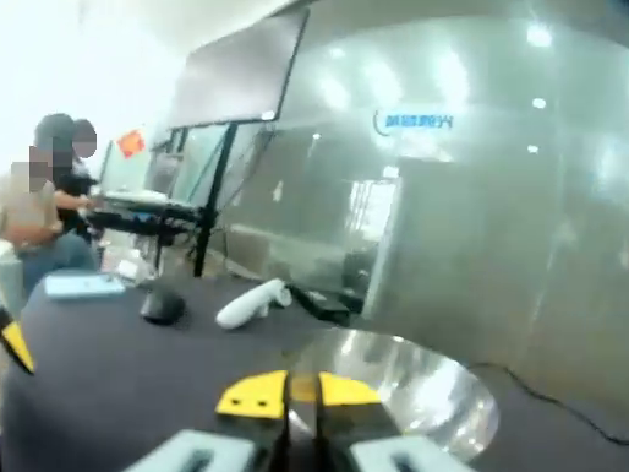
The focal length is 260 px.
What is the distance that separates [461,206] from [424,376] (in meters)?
0.435

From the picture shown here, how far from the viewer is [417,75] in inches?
24.18

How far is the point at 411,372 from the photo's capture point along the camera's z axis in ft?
0.786

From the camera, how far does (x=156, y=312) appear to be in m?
0.328

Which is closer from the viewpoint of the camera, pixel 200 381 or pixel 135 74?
pixel 200 381

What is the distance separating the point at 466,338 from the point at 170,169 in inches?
59.44

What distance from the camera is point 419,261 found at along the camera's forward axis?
1.959ft

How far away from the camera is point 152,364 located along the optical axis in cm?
23.0

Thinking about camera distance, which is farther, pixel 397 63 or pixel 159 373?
pixel 397 63

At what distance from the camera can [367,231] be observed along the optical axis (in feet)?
2.299

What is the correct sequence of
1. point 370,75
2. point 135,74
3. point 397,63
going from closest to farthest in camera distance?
point 397,63 → point 370,75 → point 135,74

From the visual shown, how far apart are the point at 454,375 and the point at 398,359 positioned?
0.069 m

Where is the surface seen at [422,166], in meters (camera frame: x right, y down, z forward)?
(0.277, -0.182, 0.603)

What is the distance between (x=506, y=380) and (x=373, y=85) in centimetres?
87.7

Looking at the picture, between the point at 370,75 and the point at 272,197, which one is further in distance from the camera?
the point at 272,197

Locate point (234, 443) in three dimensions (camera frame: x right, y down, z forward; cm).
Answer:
(-2.1, 5.4, 4.9)

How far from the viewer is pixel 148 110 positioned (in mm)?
2780

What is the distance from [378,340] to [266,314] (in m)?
0.264

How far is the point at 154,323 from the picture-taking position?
323 mm

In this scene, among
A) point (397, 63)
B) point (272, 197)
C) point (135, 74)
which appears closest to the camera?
point (397, 63)

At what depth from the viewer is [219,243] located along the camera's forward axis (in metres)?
1.202

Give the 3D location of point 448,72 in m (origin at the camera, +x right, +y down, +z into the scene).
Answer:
(0.382, -0.468, 0.550)

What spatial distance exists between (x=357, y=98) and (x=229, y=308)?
734 mm
